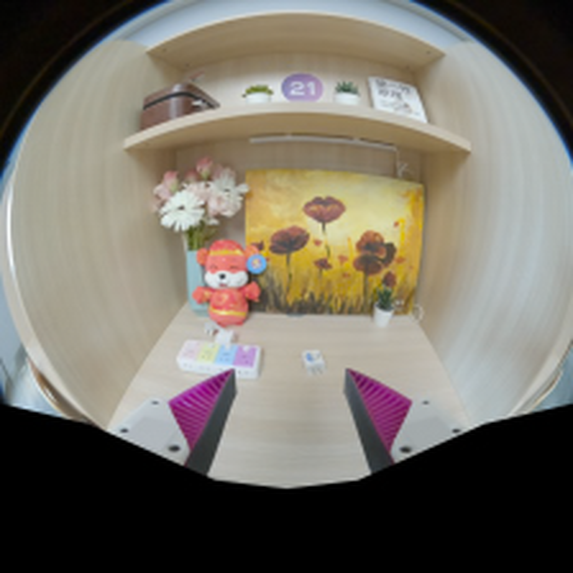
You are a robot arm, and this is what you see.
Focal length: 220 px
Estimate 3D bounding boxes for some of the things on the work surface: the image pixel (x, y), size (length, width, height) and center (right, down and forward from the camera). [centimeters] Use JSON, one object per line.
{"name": "small white box", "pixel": [313, 364], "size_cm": [4.3, 4.2, 2.3], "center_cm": [5.7, 16.6, 46.5]}

